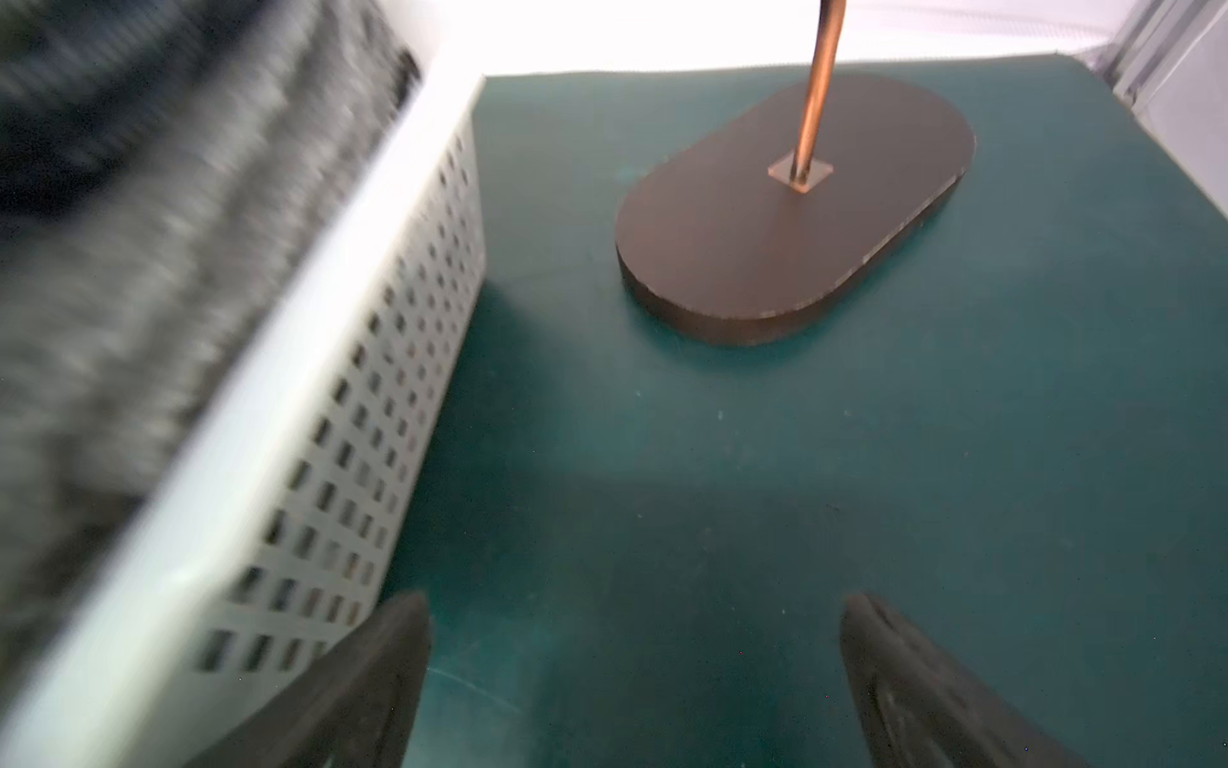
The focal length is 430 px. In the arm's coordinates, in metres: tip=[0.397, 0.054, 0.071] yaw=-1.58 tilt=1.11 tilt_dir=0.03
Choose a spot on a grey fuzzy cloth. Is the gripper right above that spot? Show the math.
Grey fuzzy cloth: at (138, 294)
Where the gripper would land: (643, 661)
Gap right in the picture ≈ -0.085 m
Gap up in the picture ≈ 0.038 m
Picture right, in the arm's axes = (cos(yaw), sin(yaw)) = (cos(-1.58), sin(-1.58)) = (-0.009, -1.000)
Picture up, in the arm's axes = (-sin(yaw), cos(yaw)) = (1.000, -0.009)
Move = gap right × picture right + gap up × picture up = -0.085 × (-0.009, -1.000) + 0.038 × (1.000, -0.009) = (0.039, 0.085) m
Target = tip + move = (0.397, 0.054) + (0.039, 0.085) = (0.436, 0.139) m
Length of the move = √(0.039² + 0.085²) = 0.094 m
Lined up (within 0.02 m)? 0.094 ≥ 0.02, so no
